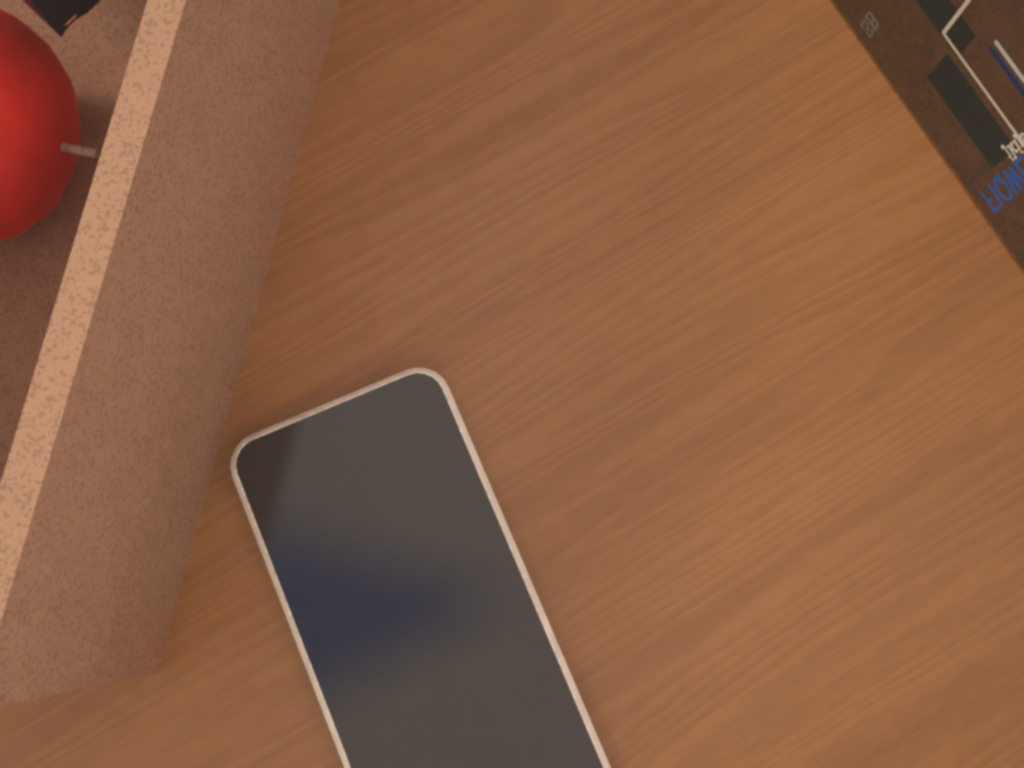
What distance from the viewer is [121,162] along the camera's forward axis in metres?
0.245

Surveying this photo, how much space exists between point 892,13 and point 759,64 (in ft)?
1.578

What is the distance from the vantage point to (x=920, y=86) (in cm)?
81.3

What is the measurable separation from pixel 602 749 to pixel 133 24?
0.275 metres

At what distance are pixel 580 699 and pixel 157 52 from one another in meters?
0.209

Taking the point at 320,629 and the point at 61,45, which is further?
the point at 61,45

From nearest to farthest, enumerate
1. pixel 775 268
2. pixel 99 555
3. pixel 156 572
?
pixel 99 555 → pixel 156 572 → pixel 775 268

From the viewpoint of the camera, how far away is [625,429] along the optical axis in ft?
1.168

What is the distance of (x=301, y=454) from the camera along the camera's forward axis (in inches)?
13.61

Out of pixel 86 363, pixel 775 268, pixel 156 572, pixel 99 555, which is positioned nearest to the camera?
pixel 86 363

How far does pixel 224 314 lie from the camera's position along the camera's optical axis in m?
0.330

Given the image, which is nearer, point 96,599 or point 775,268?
point 96,599

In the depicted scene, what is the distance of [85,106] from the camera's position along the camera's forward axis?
372 mm

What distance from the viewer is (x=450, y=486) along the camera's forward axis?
34.4cm

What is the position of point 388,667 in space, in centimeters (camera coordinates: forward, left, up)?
(33.4, 3.6, -8.3)

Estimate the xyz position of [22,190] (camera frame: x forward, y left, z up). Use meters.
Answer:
(0.322, 0.138, 0.054)

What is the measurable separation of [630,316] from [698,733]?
129 mm

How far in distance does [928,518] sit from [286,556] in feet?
0.642

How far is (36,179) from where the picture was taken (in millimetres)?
324

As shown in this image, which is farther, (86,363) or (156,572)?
(156,572)

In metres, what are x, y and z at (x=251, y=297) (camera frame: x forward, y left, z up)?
(0.354, 0.081, 0.027)

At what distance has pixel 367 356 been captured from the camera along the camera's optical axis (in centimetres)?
36.0

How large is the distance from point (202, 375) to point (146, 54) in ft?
0.331
